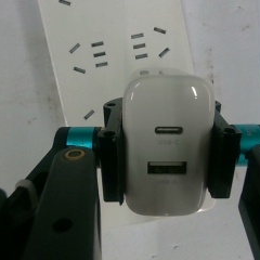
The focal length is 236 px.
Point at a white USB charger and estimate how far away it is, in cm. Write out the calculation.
Position in the image: (167, 146)
Edges: (166, 75), (172, 215)
Size in pixels = sqrt((172 - 166)^2 + (215 - 75)^2) = 140 px
Real size ≈ 5.8 cm
Distance = focal length * real size / size in pixels = 236 * 5.8 / 140 = 9.8 cm
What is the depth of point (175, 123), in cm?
8.9
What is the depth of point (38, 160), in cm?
17.7
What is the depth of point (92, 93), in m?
0.146
